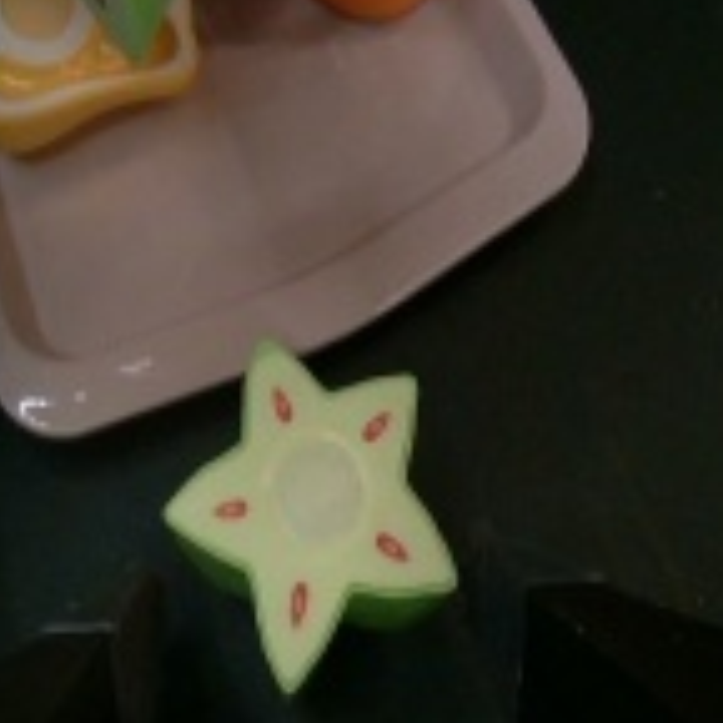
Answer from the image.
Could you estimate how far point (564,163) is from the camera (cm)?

20.2 cm.

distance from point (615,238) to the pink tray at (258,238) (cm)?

8.9 cm.

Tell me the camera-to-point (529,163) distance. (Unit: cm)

20.2 cm.

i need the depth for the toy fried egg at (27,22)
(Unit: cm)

18.5 cm.

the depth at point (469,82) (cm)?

21.8 cm.

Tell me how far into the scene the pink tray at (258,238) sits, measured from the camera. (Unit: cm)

19.6 cm.

